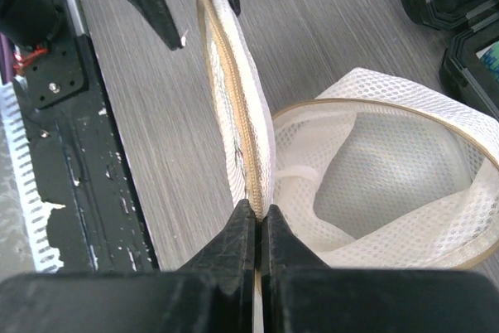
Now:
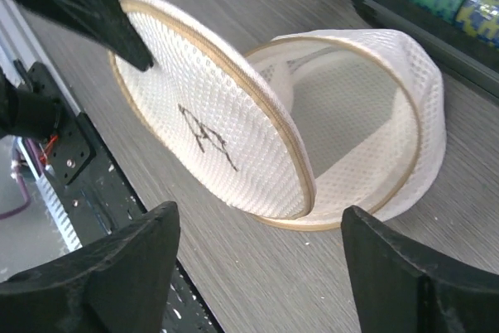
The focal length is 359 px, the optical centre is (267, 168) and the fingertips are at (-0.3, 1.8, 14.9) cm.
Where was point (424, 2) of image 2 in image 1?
out of view
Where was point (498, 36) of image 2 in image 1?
out of view
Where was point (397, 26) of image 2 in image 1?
[483, 107]
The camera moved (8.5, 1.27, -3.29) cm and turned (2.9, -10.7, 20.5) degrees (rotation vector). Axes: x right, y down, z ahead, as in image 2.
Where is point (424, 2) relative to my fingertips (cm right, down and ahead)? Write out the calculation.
In image 1: out of view, so can't triangulate
Depth ≈ 25.2 cm
Right of the camera ≈ 11.2 cm
Down from the camera ≈ -11.8 cm
Offset = (right, down, depth) − fingertips = (11.2, -11.8, 25.2) − (-0.3, 1.8, 14.9) = (11.5, -13.6, 10.3) cm
If I closed now, would that point be between the fingertips? no
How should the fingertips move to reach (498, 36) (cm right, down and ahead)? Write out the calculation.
In image 1: out of view, so can't triangulate
Depth ≈ 22.6 cm
Right of the camera ≈ 14.8 cm
Down from the camera ≈ -8.4 cm
Offset = (right, down, depth) − fingertips = (14.8, -8.4, 22.6) − (-0.3, 1.8, 14.9) = (15.1, -10.2, 7.7) cm
If I closed now, would that point be between the fingertips? no
